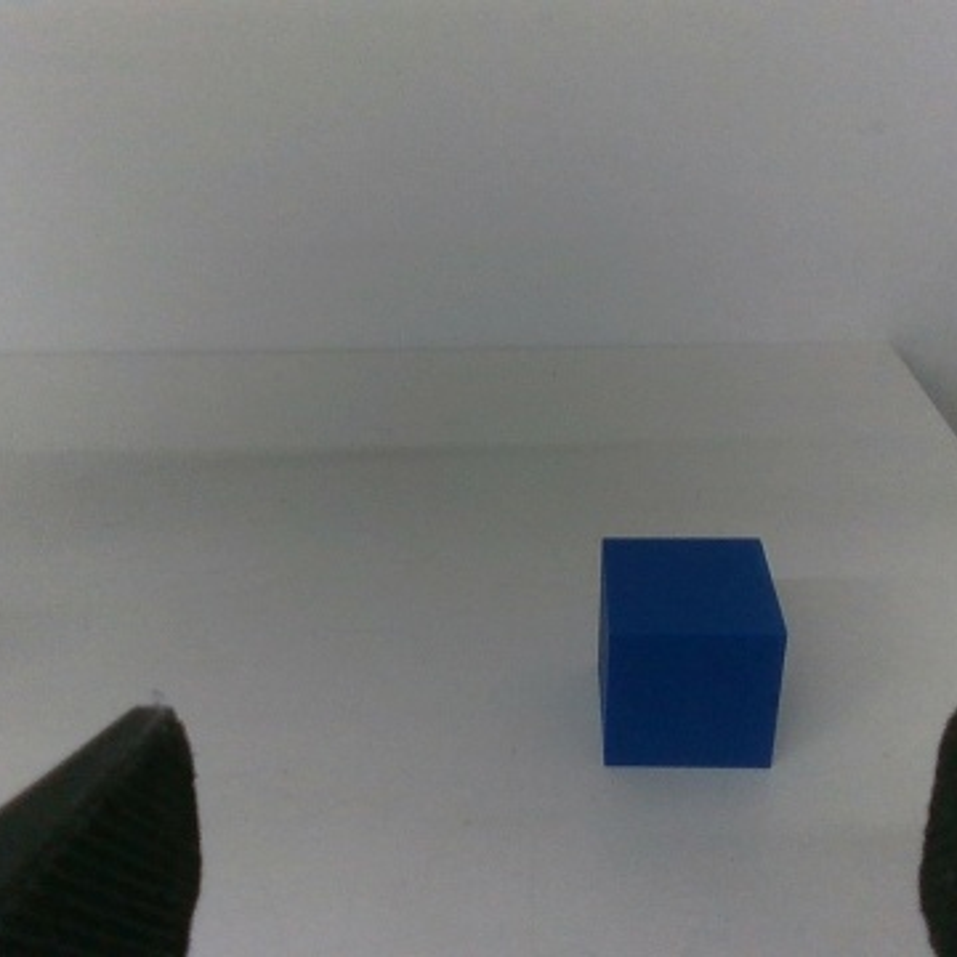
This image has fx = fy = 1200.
**Question:** Moving forward 0.4m along where it's aimed, does the hand stay short of the blue cube at 689,652?
**Answer:** nope

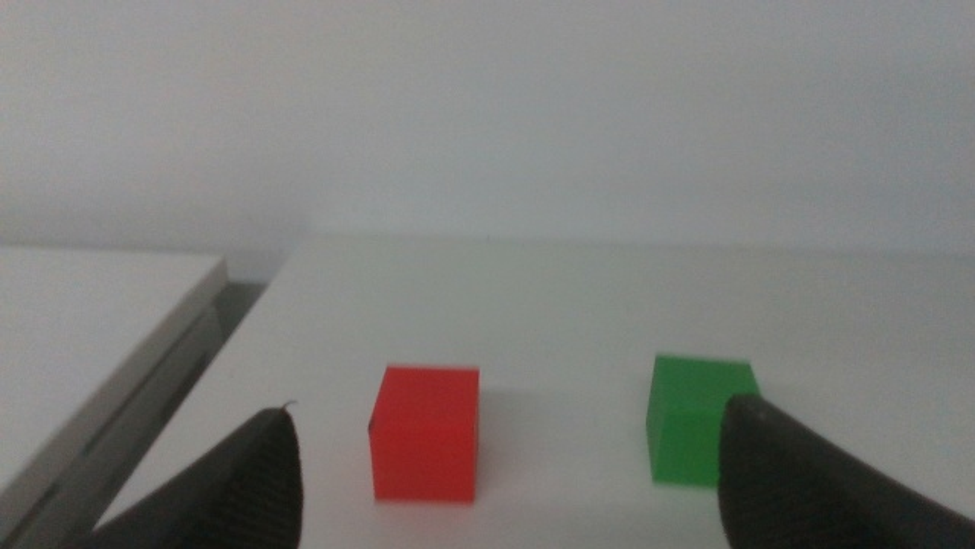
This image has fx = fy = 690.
**Question:** Moving forward 0.1m along where it's aimed, does the hand stay short of the green cube at 700,420?
**Answer:** yep

